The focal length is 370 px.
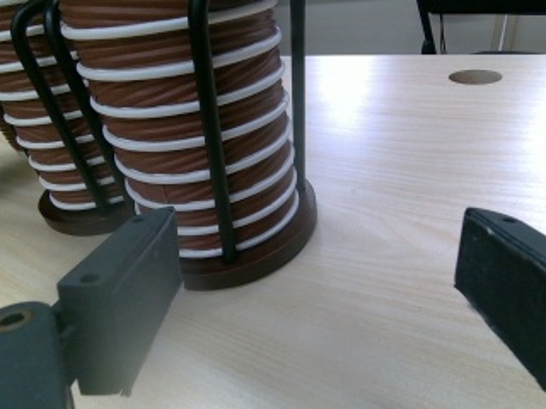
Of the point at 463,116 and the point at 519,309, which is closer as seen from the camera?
the point at 519,309

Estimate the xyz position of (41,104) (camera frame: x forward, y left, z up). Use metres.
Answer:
(0.199, 0.122, 0.053)

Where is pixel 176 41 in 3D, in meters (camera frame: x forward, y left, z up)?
(0.128, 0.033, 0.056)

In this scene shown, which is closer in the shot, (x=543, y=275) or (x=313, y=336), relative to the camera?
(x=543, y=275)

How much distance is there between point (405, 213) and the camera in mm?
208

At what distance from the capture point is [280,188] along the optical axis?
0.18 m

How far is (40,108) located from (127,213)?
74mm

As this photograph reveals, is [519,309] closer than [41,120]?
Yes

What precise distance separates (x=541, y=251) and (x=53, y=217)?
0.840 ft

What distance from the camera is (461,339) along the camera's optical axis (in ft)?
0.46

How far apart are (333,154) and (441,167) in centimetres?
7.6

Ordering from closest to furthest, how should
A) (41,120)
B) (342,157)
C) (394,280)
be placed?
1. (394,280)
2. (41,120)
3. (342,157)

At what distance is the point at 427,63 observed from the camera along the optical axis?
1.397 feet

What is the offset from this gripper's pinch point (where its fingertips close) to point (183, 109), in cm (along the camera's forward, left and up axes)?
(2.6, 4.6, 4.1)

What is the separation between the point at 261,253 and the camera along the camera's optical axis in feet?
0.59

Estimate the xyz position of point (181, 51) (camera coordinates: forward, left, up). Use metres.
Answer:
(0.129, 0.031, 0.053)

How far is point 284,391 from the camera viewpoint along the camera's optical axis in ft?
0.44

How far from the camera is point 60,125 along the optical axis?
0.20m

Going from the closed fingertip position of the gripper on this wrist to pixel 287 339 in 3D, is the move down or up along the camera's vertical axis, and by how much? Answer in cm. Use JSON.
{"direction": "down", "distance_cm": 4.9}

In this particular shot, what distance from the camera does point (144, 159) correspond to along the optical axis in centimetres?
15.7

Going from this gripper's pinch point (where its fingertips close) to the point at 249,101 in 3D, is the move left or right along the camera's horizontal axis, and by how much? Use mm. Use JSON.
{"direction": "left", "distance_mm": 22}

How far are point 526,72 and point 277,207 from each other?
0.34 m

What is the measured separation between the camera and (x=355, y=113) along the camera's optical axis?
33.7 cm

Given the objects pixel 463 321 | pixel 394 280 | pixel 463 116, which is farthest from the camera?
pixel 463 116

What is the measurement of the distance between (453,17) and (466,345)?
1.52 m

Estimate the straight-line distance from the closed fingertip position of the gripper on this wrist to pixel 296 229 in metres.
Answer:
0.08

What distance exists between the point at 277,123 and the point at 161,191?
5.9 cm
